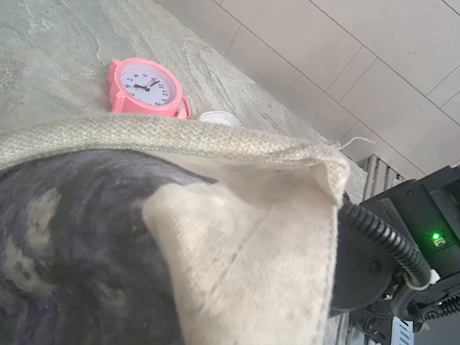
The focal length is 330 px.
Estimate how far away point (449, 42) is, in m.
0.60
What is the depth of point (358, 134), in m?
0.75
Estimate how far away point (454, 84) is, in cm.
62.8
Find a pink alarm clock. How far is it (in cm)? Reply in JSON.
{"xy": [143, 84], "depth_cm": 52.2}
